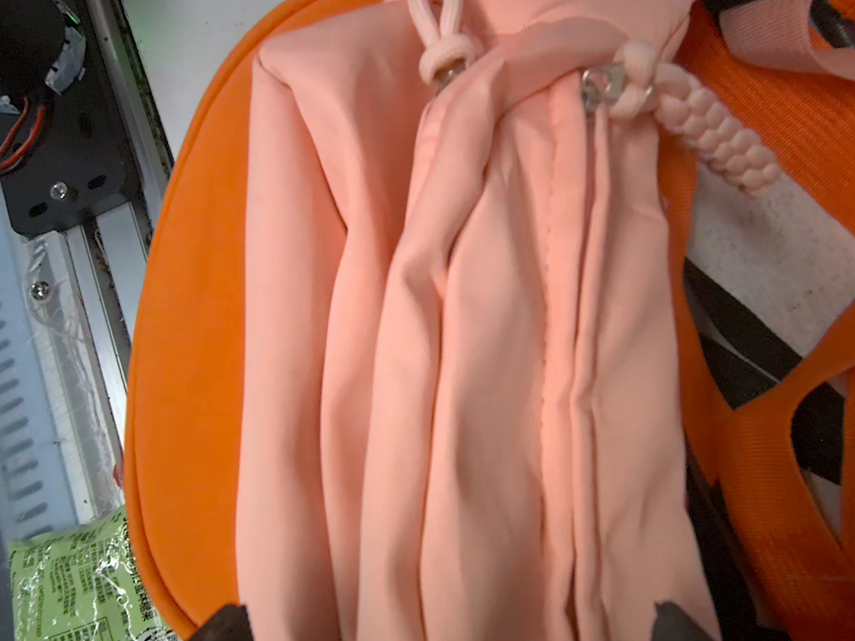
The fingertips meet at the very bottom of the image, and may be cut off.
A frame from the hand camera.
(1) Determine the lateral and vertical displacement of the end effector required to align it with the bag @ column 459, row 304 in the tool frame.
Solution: The alignment correction needed for the bag @ column 459, row 304 in gripper coordinates is 2 millimetres right and 50 millimetres up.
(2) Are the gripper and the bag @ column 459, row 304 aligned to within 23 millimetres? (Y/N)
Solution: N
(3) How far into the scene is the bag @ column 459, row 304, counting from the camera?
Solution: The bag @ column 459, row 304 has a depth from the camera of 109 millimetres.
